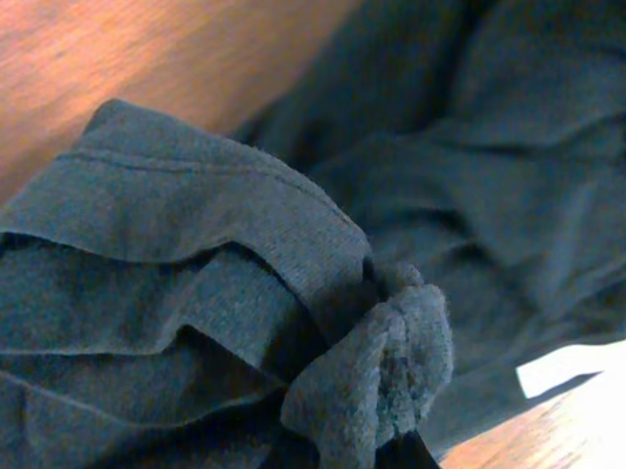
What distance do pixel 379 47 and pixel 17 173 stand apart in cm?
14.8

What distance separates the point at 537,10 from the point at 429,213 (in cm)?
8.3

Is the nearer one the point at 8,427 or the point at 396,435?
the point at 396,435

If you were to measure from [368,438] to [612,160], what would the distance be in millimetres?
160

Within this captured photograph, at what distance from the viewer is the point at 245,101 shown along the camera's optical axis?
0.184 meters

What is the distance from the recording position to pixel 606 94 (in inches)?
6.15

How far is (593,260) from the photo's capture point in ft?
0.518

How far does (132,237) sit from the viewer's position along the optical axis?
10.6 centimetres

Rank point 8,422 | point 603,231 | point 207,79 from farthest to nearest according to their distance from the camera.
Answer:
point 207,79 → point 603,231 → point 8,422

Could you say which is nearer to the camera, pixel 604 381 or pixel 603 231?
pixel 603 231

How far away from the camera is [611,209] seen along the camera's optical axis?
0.519 ft

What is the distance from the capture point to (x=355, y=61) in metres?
0.171

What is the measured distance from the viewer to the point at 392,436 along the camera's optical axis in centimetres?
6.4

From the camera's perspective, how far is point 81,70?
0.594 ft

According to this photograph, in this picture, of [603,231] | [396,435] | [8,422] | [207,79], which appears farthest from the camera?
[207,79]

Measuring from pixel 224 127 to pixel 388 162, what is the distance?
7.0 cm

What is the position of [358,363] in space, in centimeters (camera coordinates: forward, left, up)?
(7.4, -0.8, -2.2)

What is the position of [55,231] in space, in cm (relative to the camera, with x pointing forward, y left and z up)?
(10.7, 5.8, 0.1)

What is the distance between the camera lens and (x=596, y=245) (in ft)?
0.518

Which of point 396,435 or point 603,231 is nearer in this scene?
point 396,435

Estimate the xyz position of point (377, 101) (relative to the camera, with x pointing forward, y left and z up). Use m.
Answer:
(0.166, -0.024, 0.050)

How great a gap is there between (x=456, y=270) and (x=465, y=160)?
42mm
